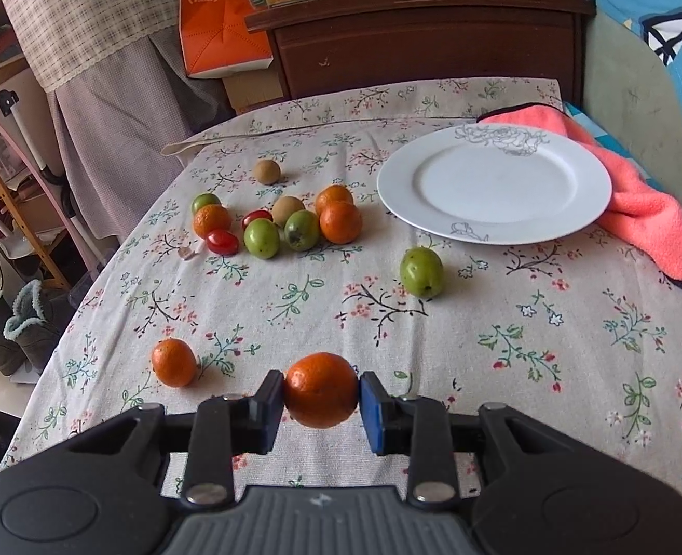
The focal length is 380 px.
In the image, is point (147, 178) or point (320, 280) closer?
point (320, 280)

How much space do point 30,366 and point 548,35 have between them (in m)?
1.204

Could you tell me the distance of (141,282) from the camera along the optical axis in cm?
30.6

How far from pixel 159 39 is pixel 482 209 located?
0.629m

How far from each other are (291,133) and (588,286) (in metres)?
0.414

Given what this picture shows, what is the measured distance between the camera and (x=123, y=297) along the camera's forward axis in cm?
29.7

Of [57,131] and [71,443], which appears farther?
[57,131]

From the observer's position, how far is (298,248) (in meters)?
0.284

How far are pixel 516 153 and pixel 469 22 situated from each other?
0.781ft

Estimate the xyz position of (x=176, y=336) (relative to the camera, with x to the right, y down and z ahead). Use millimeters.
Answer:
(-115, 41, 252)

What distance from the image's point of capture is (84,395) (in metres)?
0.227

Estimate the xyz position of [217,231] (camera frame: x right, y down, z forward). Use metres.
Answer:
(-0.101, -0.038, 0.307)

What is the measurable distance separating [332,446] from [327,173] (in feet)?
0.907

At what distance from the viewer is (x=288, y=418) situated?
0.194 metres

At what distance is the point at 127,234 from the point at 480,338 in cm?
71.6

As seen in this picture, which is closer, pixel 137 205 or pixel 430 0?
pixel 430 0

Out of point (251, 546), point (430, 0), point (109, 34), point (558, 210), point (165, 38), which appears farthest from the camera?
point (165, 38)

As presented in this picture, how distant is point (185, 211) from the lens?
1.265 ft

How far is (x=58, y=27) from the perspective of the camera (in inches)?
17.14

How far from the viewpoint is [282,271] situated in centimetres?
27.7

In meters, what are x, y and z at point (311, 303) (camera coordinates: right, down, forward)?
(-0.019, 0.017, 0.250)

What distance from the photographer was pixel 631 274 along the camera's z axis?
0.711 feet

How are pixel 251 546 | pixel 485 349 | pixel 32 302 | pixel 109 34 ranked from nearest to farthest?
pixel 251 546 → pixel 485 349 → pixel 109 34 → pixel 32 302
